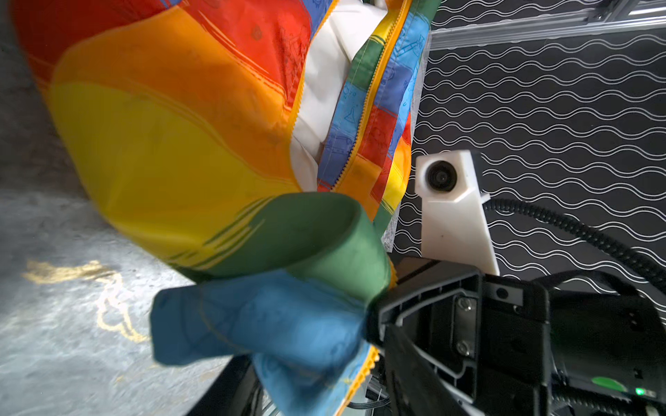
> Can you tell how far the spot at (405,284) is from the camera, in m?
0.119
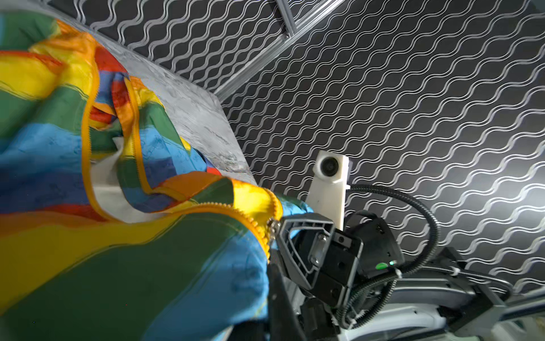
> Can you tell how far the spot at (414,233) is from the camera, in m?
0.570
